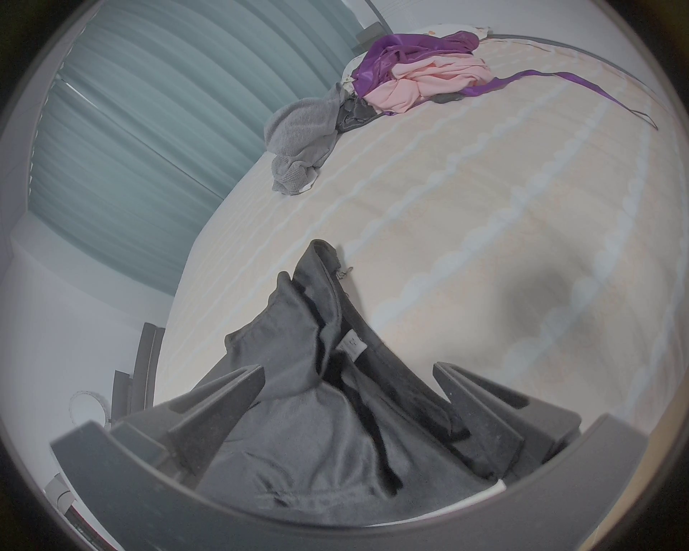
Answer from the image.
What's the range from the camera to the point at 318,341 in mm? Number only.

135

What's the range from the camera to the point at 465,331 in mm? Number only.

99

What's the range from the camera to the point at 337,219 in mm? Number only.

214

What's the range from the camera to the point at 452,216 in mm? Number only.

133

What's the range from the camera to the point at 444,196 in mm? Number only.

144

